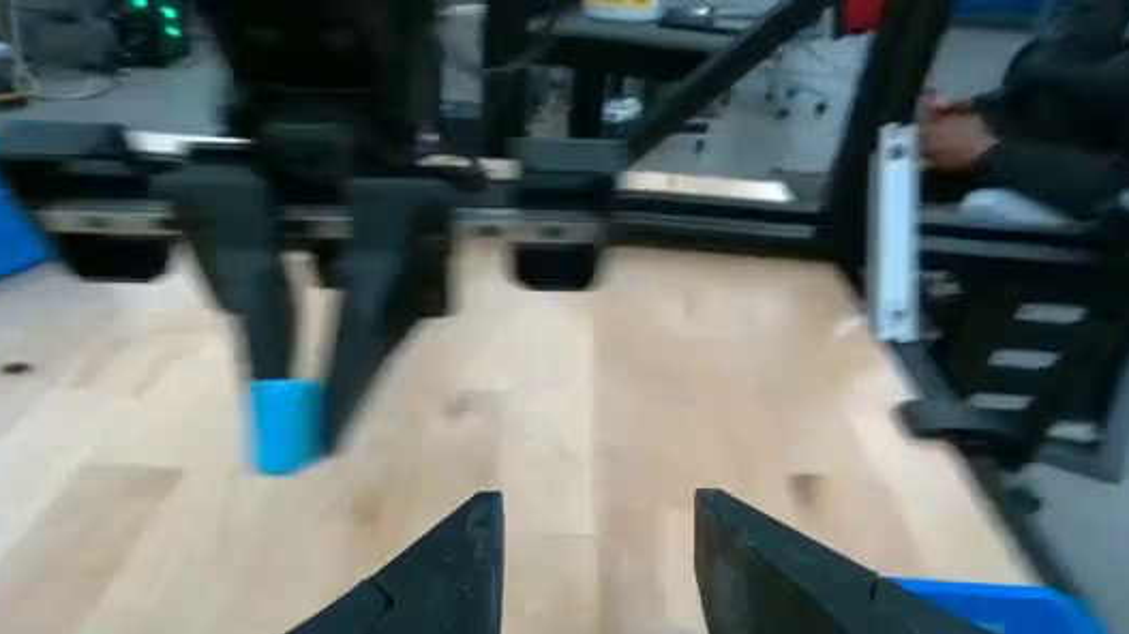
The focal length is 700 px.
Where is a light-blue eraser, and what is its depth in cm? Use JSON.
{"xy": [283, 399], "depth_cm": 16.0}
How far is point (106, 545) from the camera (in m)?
0.273
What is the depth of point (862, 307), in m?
0.470
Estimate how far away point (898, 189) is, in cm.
45.9
